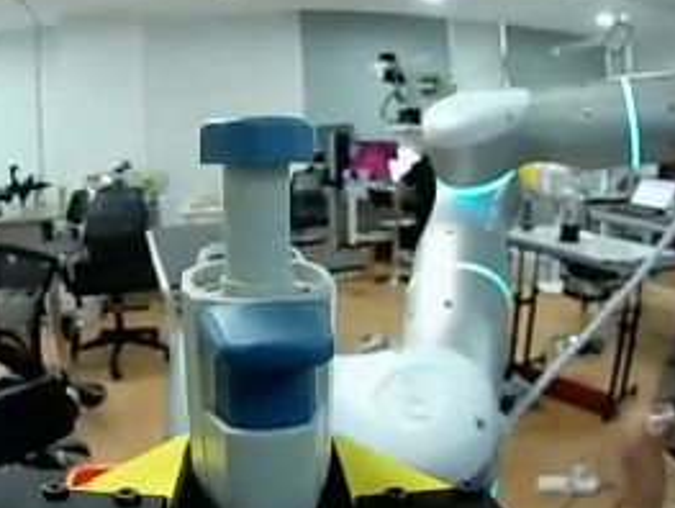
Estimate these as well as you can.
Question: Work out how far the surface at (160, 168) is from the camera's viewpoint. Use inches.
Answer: Close to 196.9 in.

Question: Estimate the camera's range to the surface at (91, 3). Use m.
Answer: 4.063 m or so.

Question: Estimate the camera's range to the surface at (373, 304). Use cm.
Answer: Roughly 406.0 cm from the viewpoint.

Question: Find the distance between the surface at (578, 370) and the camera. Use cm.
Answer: 278.3 cm, roughly.

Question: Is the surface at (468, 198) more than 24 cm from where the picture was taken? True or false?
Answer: True.

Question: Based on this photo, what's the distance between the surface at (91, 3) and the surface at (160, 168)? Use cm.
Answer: Roughly 172.2 cm in a straight line.

